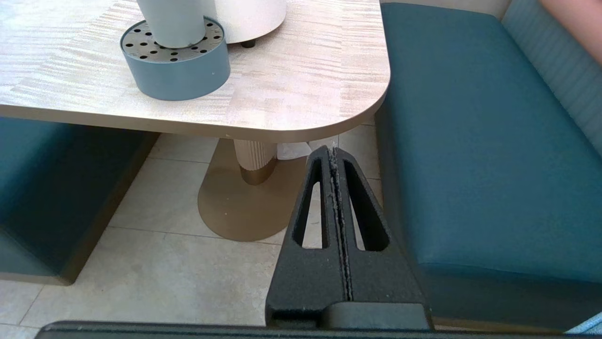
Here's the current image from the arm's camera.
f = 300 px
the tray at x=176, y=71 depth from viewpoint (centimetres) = 33.3
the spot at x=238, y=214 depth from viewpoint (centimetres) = 110.5
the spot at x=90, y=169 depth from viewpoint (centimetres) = 89.0
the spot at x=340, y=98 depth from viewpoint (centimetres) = 37.2
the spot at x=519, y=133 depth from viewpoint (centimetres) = 78.1
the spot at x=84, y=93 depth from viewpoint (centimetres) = 36.8
